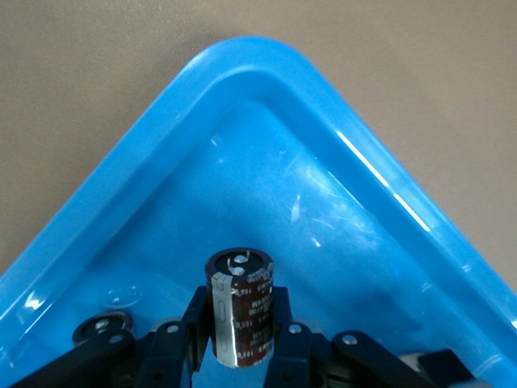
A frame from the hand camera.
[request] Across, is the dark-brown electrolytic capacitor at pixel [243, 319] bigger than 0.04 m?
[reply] no
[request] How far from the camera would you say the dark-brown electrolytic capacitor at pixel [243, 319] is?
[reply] 0.13 m
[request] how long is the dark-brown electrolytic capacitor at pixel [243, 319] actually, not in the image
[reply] 0.05 m
